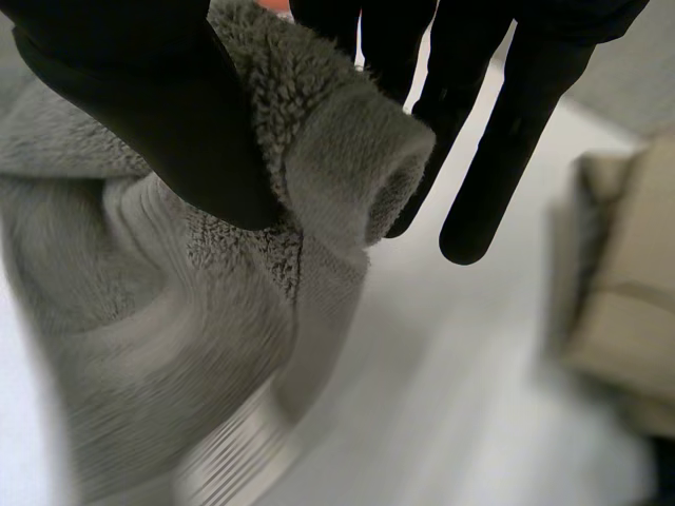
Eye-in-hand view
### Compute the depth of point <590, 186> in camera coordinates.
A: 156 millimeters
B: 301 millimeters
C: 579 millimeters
B: 301 millimeters

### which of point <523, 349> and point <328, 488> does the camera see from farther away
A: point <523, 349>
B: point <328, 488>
A: point <523, 349>

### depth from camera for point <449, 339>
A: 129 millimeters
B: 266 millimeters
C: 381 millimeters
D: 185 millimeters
B: 266 millimeters

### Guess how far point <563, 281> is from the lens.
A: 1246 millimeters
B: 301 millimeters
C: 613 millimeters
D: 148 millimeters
B: 301 millimeters

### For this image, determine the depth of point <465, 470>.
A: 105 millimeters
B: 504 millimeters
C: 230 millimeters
C: 230 millimeters

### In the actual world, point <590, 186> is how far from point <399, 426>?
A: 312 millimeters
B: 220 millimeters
B: 220 millimeters

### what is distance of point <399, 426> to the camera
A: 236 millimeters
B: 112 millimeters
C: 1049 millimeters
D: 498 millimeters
A: 236 millimeters

